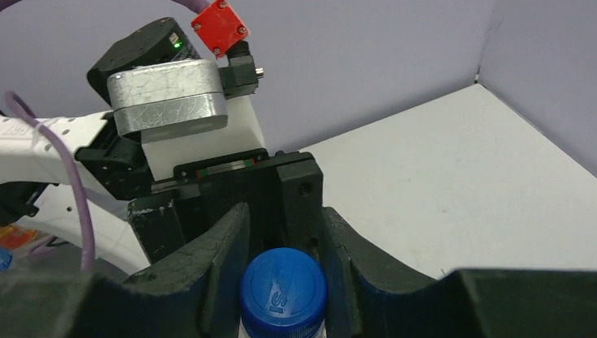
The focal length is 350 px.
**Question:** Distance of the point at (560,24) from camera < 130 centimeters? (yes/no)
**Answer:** Yes

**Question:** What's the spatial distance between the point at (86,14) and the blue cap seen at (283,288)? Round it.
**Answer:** They're about 59 centimeters apart.

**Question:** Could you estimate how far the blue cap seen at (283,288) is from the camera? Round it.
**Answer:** It's roughly 11 centimeters from the lens.

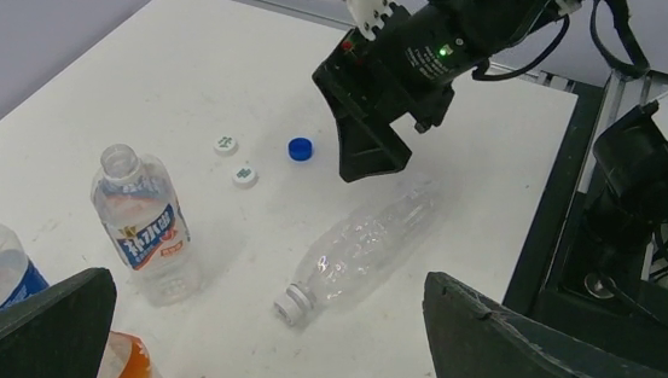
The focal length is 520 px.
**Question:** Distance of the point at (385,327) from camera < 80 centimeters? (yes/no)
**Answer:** Yes

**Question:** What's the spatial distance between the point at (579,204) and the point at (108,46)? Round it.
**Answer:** They're about 71 centimeters apart.

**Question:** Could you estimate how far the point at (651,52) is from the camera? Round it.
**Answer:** It's roughly 75 centimeters from the lens.

